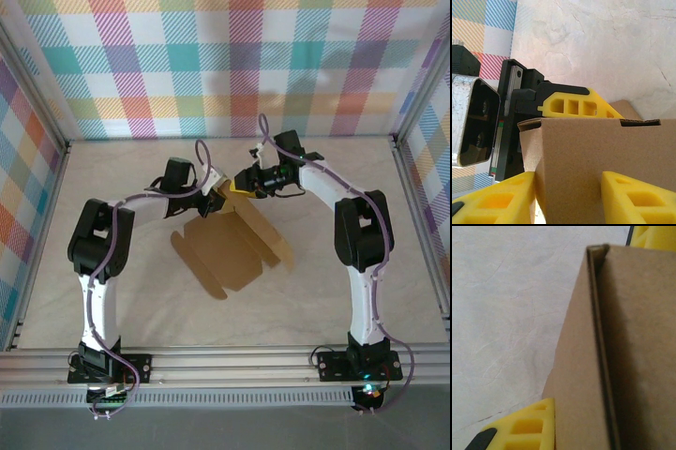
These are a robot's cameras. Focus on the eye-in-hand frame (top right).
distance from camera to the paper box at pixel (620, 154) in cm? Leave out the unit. 10.0
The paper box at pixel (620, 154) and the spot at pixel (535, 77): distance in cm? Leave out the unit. 10.7
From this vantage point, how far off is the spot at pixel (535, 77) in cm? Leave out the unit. 17.2
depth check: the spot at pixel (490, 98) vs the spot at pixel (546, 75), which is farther spot at pixel (546, 75)
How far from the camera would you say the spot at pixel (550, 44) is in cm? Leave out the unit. 36.4
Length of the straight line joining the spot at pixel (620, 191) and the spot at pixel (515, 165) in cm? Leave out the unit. 9.4
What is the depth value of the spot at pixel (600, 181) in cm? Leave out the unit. 9.0
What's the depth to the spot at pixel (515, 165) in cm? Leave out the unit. 14.2
